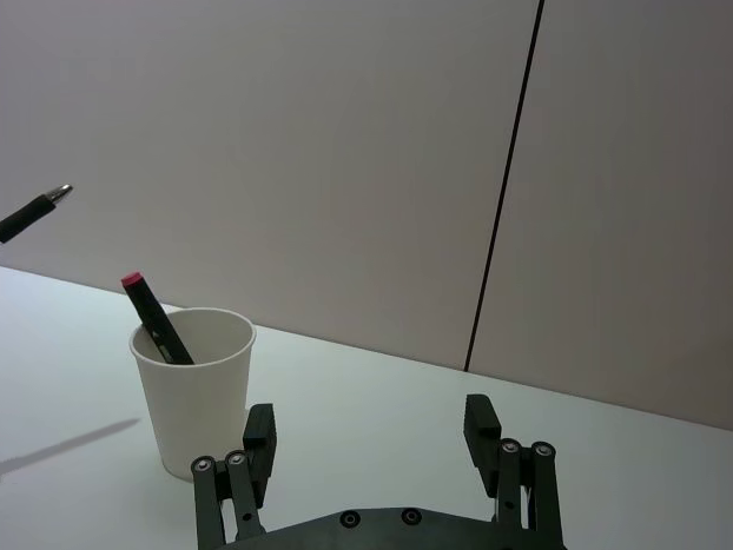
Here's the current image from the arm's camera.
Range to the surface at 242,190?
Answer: It's 20.7 inches away.
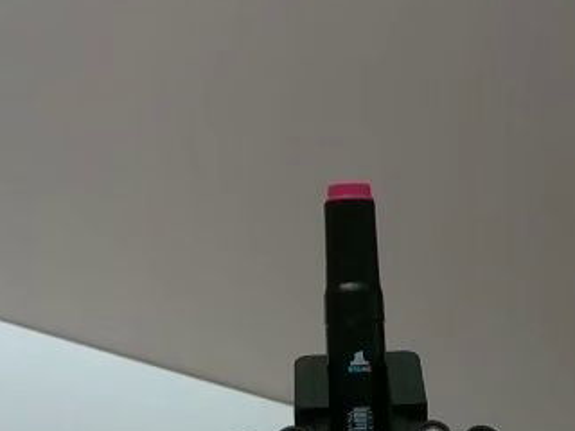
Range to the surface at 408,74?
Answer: It's 15.1 inches away.
